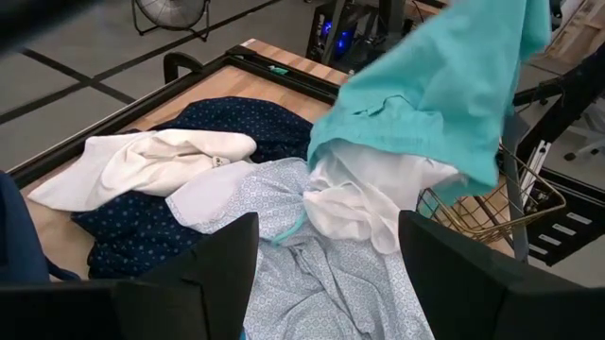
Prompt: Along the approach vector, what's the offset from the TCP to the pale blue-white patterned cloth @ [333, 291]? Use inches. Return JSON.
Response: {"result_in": 8.3}

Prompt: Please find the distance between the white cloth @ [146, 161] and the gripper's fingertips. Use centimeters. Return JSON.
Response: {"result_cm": 39.4}

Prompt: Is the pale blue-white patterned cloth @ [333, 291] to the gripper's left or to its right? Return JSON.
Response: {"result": "right"}

